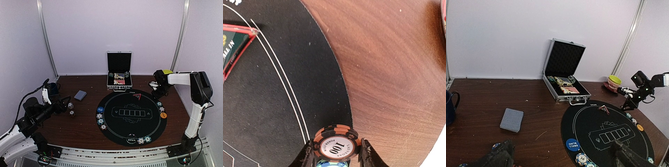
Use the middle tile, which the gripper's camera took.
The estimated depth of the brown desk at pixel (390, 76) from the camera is 0.12 m.
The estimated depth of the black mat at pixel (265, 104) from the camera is 0.10 m.
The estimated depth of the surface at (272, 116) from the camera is 0.10 m.
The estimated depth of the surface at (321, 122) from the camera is 0.11 m.
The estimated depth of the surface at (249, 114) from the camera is 0.09 m.
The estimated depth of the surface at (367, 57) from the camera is 0.11 m.
